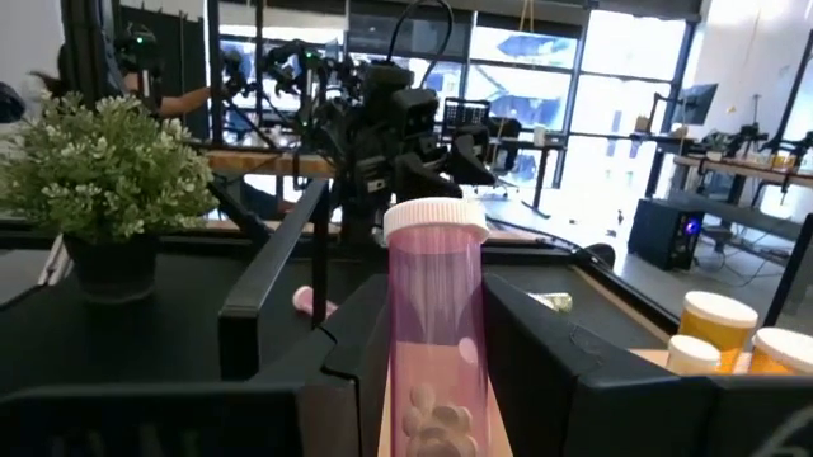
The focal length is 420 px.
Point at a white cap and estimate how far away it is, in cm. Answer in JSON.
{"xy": [436, 218], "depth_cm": 9.7}
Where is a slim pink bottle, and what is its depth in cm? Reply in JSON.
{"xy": [436, 343], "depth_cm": 9.0}
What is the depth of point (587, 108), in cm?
406.8
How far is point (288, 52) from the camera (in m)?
1.690
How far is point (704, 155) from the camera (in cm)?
289.4
